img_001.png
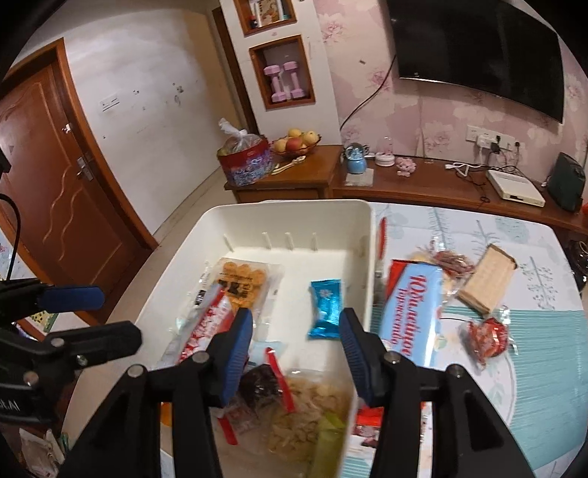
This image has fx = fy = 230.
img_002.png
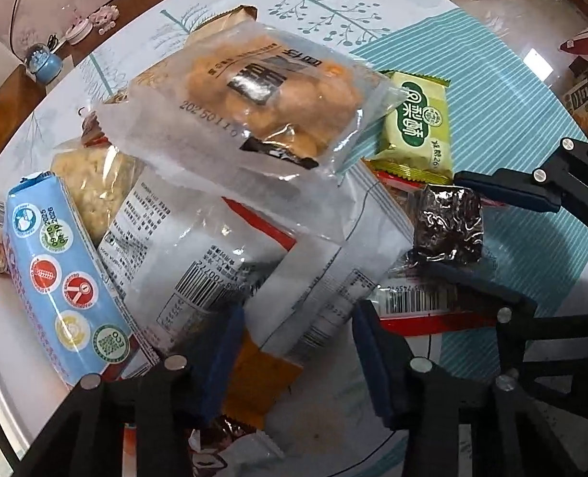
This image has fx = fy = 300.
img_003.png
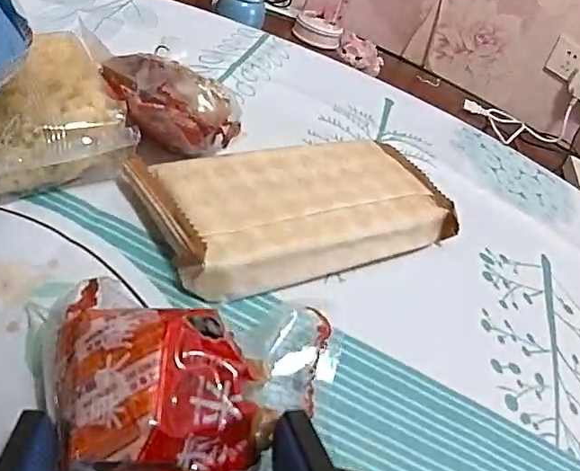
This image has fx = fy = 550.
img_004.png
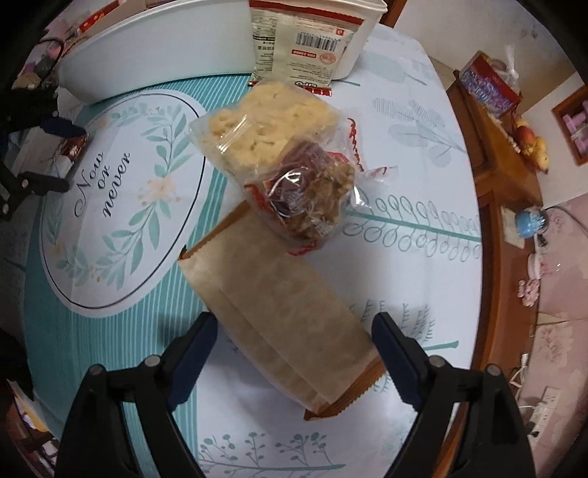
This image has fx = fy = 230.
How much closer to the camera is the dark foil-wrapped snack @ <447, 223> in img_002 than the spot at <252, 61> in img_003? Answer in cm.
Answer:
16.7 cm.
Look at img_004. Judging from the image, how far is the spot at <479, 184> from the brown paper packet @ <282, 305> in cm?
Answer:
78.0 cm.
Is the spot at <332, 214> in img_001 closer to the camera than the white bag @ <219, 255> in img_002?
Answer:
No.
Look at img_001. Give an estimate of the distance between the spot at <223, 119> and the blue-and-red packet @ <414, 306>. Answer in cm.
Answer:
96.6 cm.
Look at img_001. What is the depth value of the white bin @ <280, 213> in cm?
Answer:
31.7 cm.
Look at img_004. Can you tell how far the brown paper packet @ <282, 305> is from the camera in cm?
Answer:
10.9 cm.
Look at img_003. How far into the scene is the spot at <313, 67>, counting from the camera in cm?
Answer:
31.8 cm.
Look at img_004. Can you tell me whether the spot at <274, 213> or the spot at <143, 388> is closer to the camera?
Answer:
The spot at <143, 388>.
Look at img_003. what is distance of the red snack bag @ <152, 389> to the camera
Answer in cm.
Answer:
10.6 cm.
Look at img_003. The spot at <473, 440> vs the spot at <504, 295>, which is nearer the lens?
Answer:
The spot at <473, 440>.
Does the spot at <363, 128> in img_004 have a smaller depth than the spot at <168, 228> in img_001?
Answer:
Yes.
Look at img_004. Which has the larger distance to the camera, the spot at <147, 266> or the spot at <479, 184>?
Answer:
The spot at <479, 184>.
